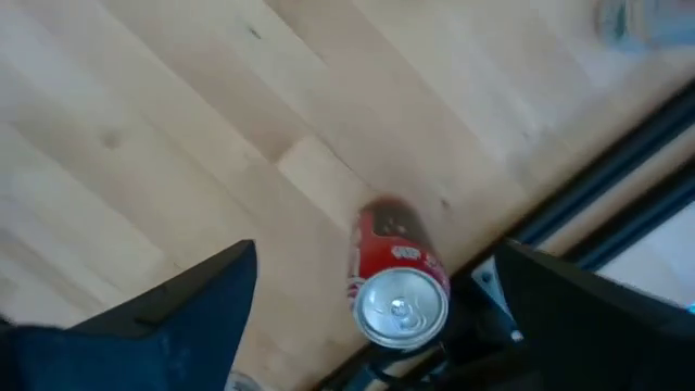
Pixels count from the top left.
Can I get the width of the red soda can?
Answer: about 2.3 in
